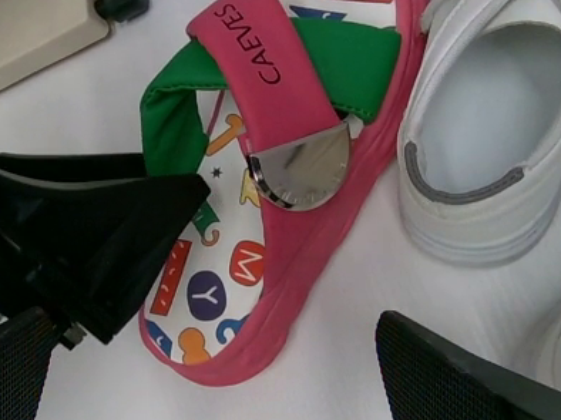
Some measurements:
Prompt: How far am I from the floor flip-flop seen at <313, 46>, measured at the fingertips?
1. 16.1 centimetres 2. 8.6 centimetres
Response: 1

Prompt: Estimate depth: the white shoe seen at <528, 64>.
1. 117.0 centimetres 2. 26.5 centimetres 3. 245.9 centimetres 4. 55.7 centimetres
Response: 2

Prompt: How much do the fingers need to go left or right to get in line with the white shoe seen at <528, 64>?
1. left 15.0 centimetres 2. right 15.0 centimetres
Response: 2

